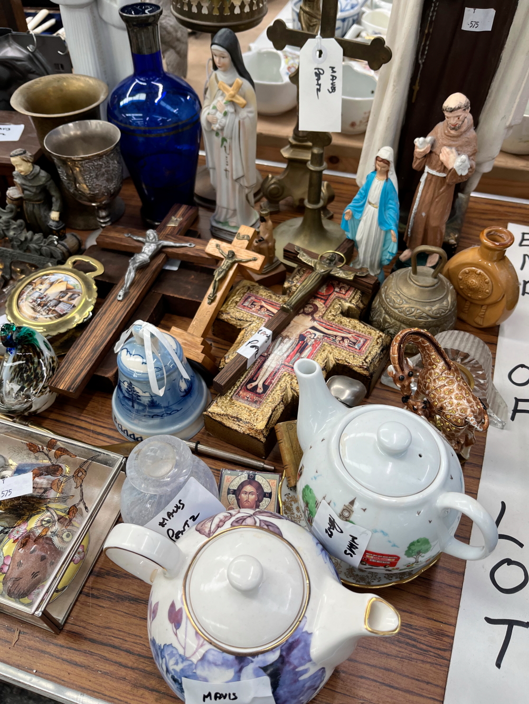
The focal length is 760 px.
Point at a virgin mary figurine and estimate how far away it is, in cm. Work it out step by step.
Position in the image: (230, 136)
Edge pixels: (224, 28), (232, 237)
Apparent size = √((232 − 224)² + (237 − 28)²) = 209 px
Real size ≈ 20.2 cm
Depth = focal length × real size / apparent size = 760 × 20.2 / 209 = 73.5 cm
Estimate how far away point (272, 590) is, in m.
0.458
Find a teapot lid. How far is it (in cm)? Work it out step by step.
Position in the image: (246, 589)
Edge pixels: (227, 648), (266, 530)
Apparent size = √((266 − 227)² + (648 − 530)²) = 124 px
Real size ≈ 7.5 cm
Depth = focal length × real size / apparent size = 760 × 7.5 / 124 = 46.0 cm
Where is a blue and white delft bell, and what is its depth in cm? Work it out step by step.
Position in the image: (156, 386)
Edge pixels: (136, 321), (171, 434)
Apparent size = √((171 − 136)² + (434 − 321)²) = 118 px
Real size ≈ 9.7 cm
Depth = focal length × real size / apparent size = 760 × 9.7 / 118 = 62.5 cm
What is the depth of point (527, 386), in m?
0.694
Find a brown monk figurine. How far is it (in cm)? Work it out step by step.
Position in the image: (440, 174)
Edge pixels: (405, 260), (463, 94)
Apparent size = √((463 − 405)² + (260 − 94)²) = 176 px
Real size ≈ 15.4 cm
Depth = focal length × real size / apparent size = 760 × 15.4 / 176 = 66.5 cm
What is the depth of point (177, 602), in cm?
46.6
